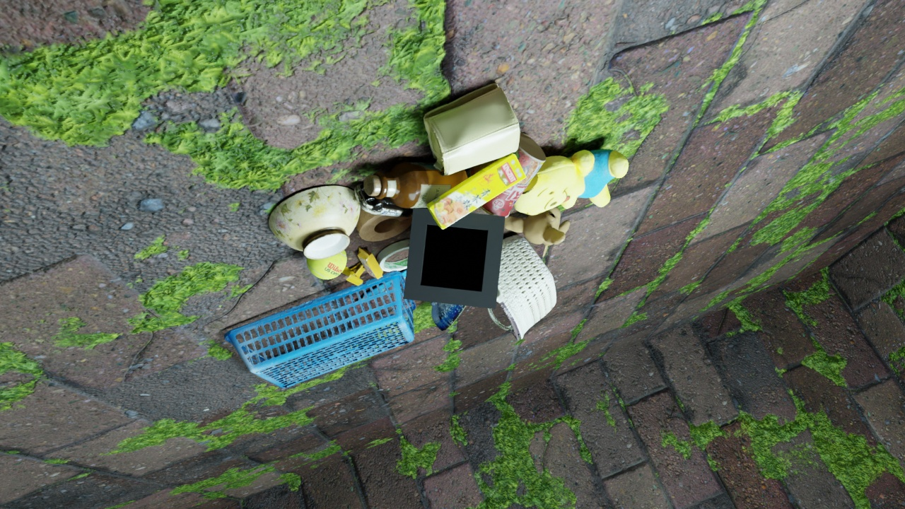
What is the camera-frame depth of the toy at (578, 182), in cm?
112.5
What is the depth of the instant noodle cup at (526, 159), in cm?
101.2
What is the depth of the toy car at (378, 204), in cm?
99.2
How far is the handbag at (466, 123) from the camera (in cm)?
89.8
